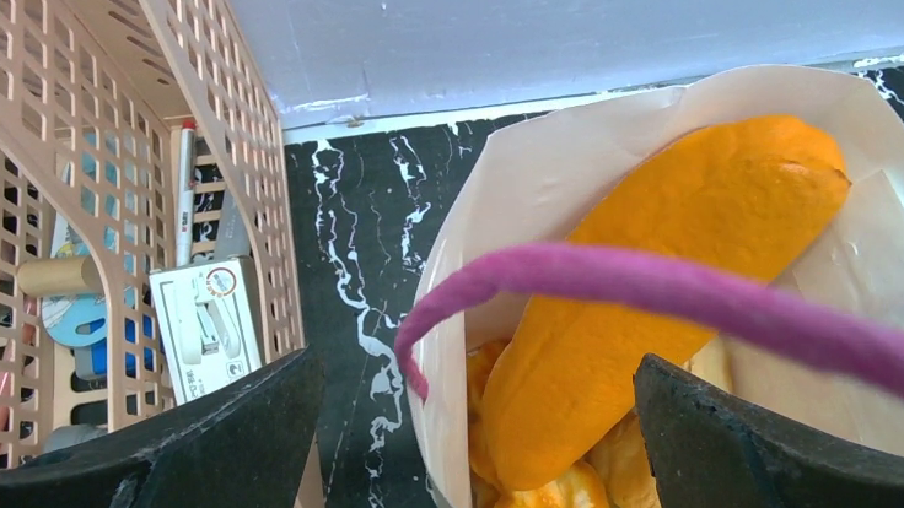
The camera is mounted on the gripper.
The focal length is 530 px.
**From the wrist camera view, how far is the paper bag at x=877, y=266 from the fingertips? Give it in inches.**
5.7

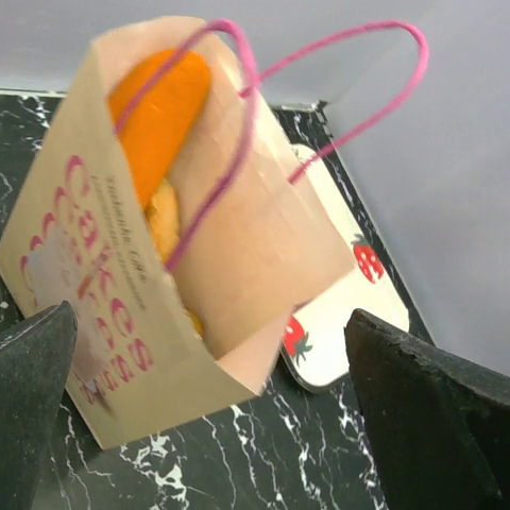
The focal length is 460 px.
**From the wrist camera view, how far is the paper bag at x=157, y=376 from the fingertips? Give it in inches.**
4.5

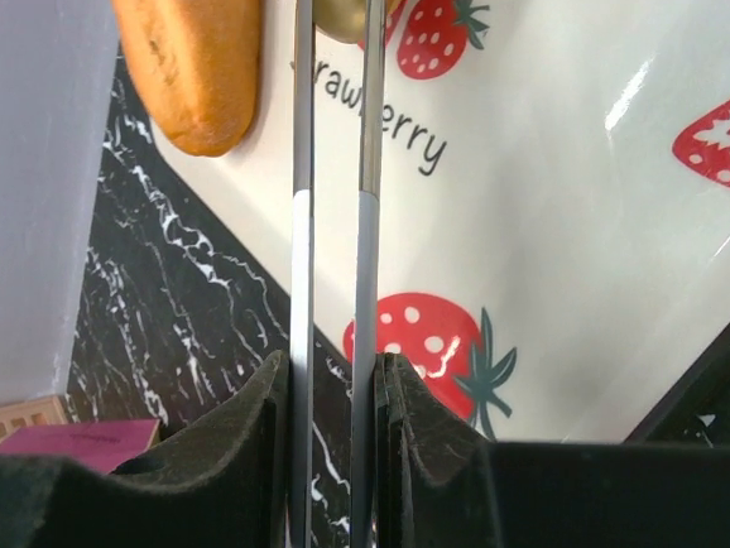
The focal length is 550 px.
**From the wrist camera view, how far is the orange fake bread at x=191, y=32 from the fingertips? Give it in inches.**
7.6

